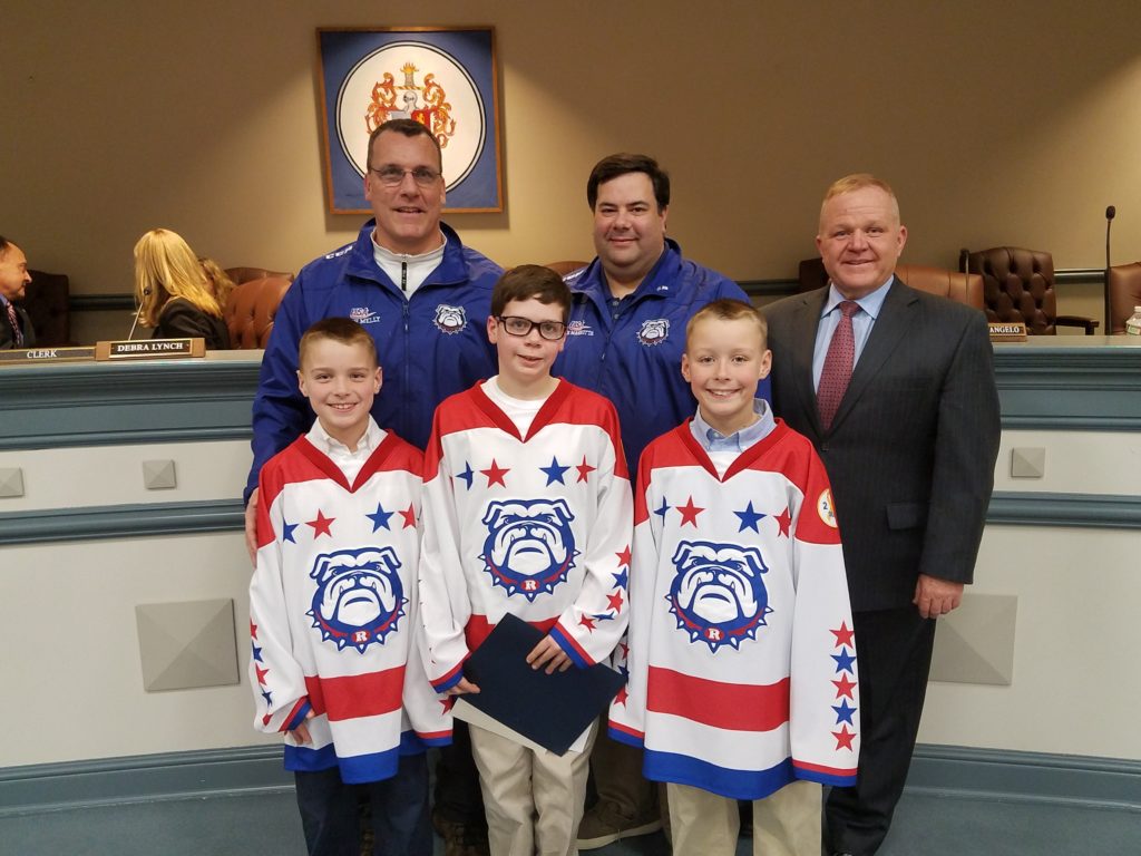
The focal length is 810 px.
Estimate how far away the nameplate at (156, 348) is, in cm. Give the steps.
Edges: (94, 352), (206, 347)
Real span ≈ 26.5 cm
Span in pixels = √((206 - 94)² + (352 - 347)²) = 112 px
Distance from the camera = focal length × real span / span in pixels = 810 × 26.5 / 112 = 191.7 cm
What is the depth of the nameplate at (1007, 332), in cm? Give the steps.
Edges: (988, 332), (1027, 332)
Real span ≈ 9.2 cm
Span in pixels = 1027 - 988 = 39 px
Distance from the camera = focal length × real span / span in pixels = 810 × 9.2 / 39 = 191.1 cm
